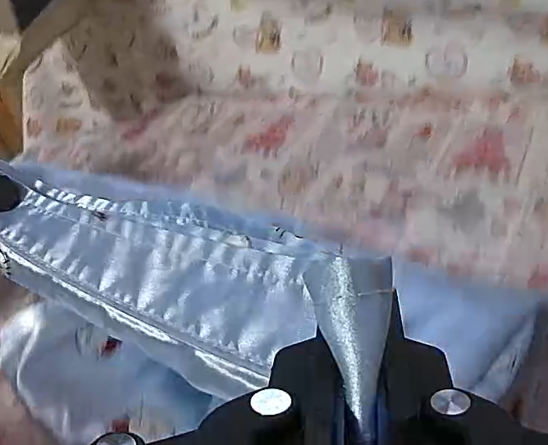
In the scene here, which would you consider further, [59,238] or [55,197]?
[55,197]

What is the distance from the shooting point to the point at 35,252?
0.206 metres

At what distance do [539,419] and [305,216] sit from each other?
0.594 feet

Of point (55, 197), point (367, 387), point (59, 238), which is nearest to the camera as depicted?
point (367, 387)

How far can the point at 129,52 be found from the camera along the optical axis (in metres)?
0.556

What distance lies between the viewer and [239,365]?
5.10 inches

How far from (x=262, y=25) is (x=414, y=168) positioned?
0.219 meters

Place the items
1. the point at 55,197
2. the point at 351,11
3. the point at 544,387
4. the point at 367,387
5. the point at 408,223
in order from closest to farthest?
the point at 367,387, the point at 544,387, the point at 55,197, the point at 408,223, the point at 351,11

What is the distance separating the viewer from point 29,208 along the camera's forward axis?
0.239 metres

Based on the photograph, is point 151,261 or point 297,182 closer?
point 151,261

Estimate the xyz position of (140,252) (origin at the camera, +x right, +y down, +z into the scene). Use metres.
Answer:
(-0.048, 0.011, 0.175)

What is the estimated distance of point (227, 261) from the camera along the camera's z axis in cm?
15.6

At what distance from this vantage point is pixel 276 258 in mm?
152

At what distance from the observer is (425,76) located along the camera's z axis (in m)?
0.363

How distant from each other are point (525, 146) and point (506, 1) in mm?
96

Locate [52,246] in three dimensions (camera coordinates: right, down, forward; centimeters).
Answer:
(-9.7, 1.2, 20.5)

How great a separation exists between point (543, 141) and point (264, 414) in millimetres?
285

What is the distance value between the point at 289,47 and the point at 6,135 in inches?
48.89

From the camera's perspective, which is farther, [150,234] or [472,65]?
[472,65]

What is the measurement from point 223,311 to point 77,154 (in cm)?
41.6

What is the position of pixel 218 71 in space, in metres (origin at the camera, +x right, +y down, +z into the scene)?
(-0.058, -0.148, 0.485)

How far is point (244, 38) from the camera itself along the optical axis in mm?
451

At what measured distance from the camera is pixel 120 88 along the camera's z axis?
611mm
